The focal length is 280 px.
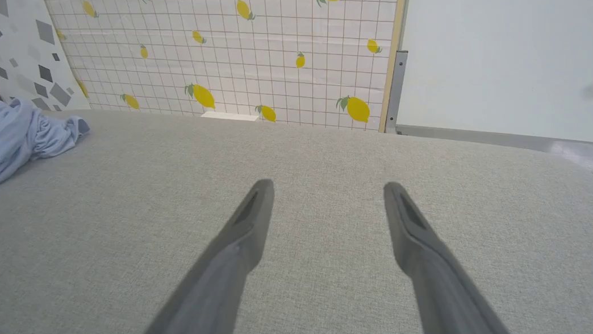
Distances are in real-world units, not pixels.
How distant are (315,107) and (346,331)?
0.853 m

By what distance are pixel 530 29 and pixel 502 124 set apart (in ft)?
1.123

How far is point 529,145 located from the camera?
101.0 cm

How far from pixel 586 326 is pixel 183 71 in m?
1.171

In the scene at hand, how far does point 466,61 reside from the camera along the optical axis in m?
0.928

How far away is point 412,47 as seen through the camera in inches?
37.36

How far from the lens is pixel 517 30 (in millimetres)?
835

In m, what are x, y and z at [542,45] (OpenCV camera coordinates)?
(0.817, -0.405, 0.839)

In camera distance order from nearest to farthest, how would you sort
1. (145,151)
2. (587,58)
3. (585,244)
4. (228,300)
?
(228,300), (585,244), (145,151), (587,58)

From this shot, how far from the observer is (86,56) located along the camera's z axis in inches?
44.15

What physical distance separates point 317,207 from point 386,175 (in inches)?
4.40

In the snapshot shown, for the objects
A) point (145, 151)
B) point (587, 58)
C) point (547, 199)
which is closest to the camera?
point (547, 199)

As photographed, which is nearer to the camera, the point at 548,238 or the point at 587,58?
the point at 548,238

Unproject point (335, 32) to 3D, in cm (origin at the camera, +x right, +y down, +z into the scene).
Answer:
(12.4, -41.4, 84.3)

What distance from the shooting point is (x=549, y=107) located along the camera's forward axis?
3.061 ft

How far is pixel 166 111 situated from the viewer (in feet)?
3.876

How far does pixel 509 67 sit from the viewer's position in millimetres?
899

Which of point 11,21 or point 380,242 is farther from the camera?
point 11,21

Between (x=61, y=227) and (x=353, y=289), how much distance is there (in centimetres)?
31.3

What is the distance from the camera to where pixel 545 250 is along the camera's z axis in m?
0.261

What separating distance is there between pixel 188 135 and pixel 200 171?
124 mm

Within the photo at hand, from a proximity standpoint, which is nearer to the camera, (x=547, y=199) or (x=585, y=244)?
(x=585, y=244)

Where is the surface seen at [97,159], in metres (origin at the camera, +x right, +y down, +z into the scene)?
(-0.280, -0.011, 0.416)
